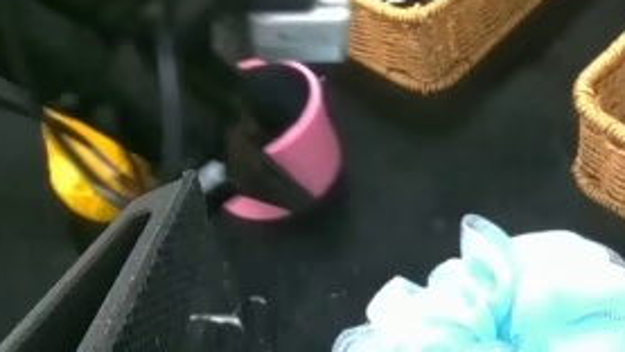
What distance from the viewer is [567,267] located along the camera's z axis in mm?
283

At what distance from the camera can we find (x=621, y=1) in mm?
499

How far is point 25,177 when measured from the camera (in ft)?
1.813

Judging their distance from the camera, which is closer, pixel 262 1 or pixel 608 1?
pixel 262 1

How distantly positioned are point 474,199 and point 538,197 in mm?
38

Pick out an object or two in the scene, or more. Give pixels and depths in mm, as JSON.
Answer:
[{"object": "pot", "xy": [287, 141], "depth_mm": 406}]

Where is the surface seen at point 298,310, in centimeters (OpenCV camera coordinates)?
(-0.7, 7.7, 41.9)

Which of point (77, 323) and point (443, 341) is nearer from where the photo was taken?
point (77, 323)

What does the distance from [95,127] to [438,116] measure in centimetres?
22.4

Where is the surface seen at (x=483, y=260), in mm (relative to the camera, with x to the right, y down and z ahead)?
(68, 34, 284)

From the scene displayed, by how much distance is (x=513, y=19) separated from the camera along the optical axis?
0.506m

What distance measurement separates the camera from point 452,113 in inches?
18.89

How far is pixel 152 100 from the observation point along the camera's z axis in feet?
1.108

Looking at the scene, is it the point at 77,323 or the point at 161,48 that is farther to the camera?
the point at 161,48

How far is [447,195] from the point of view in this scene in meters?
0.440

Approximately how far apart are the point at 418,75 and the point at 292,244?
0.463 ft

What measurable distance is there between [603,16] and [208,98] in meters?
0.296

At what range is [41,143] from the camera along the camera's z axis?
22.48 inches
